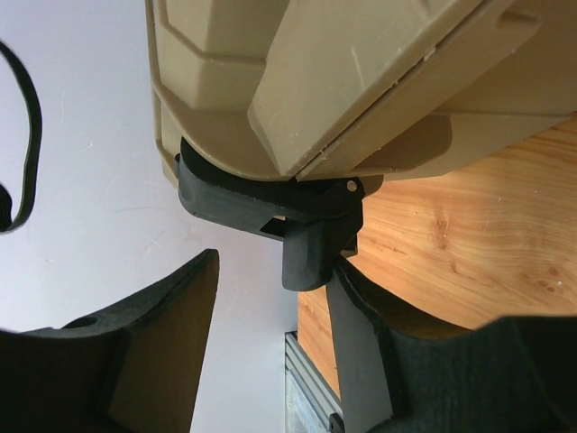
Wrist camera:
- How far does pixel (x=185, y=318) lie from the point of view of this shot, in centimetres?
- approximately 10.2 cm
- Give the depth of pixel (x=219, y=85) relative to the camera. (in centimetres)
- approximately 10.9 cm
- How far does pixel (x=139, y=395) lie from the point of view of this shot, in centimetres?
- approximately 7.1 cm
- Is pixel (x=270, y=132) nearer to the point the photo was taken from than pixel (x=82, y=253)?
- yes
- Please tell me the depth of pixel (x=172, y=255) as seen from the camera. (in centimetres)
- approximately 60.1 cm
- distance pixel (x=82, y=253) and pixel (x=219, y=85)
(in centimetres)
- approximately 54.8 cm
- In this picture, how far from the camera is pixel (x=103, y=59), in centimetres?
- approximately 51.6 cm
